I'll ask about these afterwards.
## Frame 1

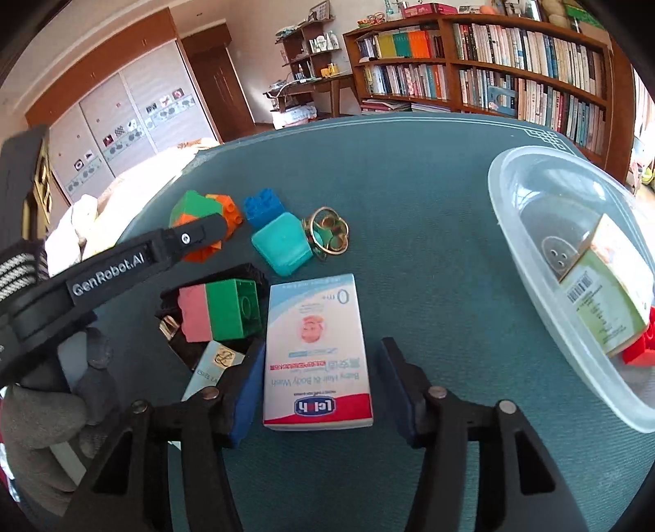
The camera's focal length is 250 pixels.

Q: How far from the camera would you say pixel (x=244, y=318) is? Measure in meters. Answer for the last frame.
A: 0.127
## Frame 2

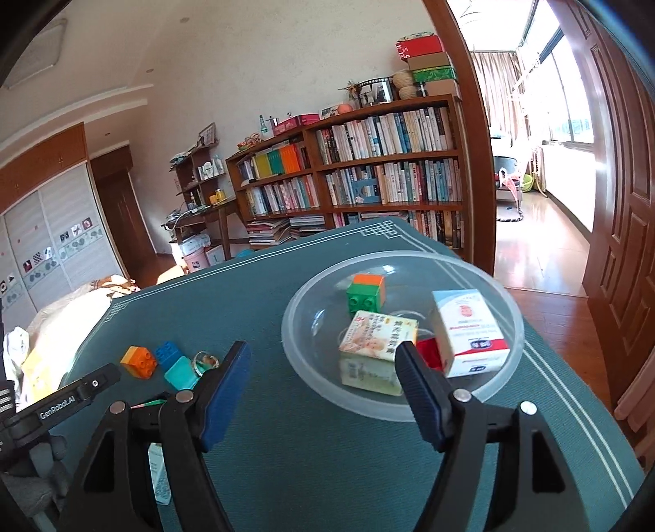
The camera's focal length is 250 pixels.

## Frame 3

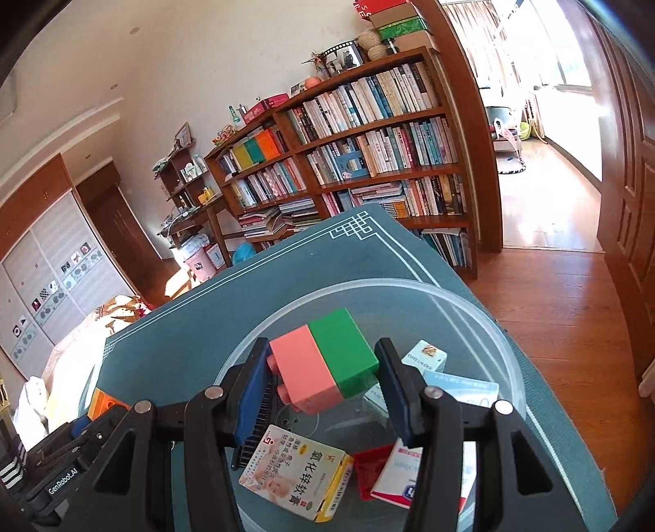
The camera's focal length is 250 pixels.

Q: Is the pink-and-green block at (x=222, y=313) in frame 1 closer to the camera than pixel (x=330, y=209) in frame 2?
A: Yep.
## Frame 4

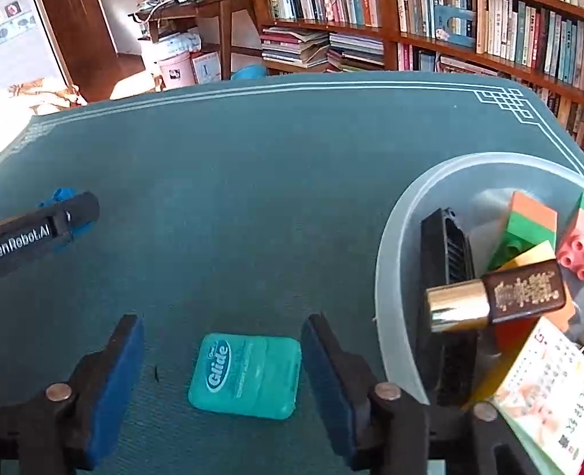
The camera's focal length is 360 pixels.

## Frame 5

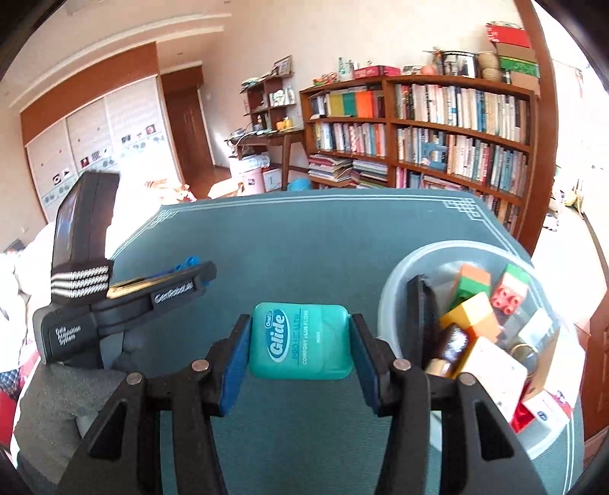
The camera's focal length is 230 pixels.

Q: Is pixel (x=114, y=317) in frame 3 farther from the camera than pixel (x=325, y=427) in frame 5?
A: Yep.
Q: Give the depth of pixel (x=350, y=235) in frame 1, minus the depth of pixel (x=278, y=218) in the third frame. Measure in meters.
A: -1.433
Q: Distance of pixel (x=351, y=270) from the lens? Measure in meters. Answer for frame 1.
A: 0.159
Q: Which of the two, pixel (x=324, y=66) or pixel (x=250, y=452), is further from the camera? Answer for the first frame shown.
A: pixel (x=324, y=66)
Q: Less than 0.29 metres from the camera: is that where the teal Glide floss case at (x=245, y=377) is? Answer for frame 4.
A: Yep.
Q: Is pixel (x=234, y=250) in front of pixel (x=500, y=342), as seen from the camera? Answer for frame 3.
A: Nope.
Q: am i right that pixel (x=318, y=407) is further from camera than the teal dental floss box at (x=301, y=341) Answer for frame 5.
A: Yep.
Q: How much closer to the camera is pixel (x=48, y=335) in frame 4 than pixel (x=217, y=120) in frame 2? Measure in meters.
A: 1.619
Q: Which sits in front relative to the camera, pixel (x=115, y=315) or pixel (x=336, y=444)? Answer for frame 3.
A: pixel (x=336, y=444)
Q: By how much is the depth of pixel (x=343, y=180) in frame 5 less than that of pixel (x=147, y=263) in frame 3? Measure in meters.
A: 2.413
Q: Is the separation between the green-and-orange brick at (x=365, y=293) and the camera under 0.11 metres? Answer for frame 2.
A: Nope.
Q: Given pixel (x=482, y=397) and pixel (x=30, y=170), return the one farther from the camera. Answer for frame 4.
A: pixel (x=30, y=170)
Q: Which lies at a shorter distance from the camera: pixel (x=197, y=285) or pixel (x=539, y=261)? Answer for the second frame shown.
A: pixel (x=197, y=285)
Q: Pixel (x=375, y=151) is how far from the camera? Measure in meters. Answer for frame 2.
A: 1.153
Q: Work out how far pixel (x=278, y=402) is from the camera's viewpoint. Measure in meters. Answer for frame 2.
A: 0.206
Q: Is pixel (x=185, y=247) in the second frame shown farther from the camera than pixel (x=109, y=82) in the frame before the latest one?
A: Nope.
